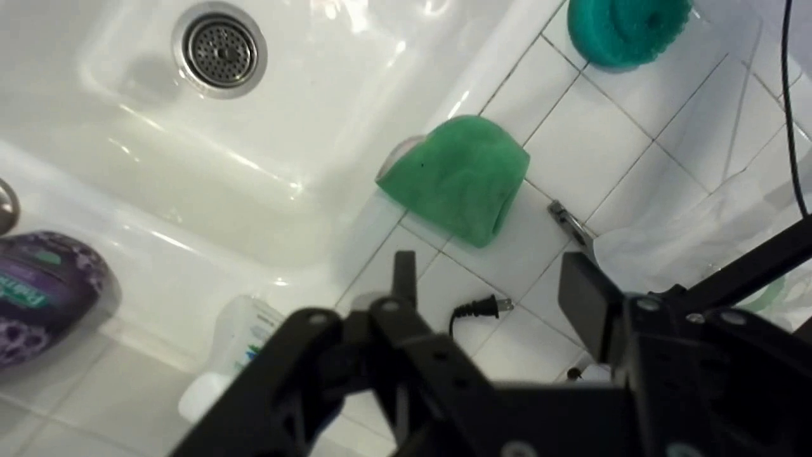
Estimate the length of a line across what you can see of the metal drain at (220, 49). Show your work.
True size ≈ 10.9 cm
Edge pixels: (175, 55), (265, 45)
Size in the image = sqrt((265 - 175)^2 + (55 - 45)^2) = 91 px
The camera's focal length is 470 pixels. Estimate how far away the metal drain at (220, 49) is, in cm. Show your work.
Distance = focal length * true size / size in the image = 470 * 10.9 / 91 = 56.3 cm
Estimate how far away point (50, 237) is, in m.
0.404
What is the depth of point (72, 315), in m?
0.357
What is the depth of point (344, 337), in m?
0.119
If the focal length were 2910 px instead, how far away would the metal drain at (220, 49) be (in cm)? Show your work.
Distance = focal length * true size / size in the image = 2910 * 10.9 / 91 = 348.6 cm
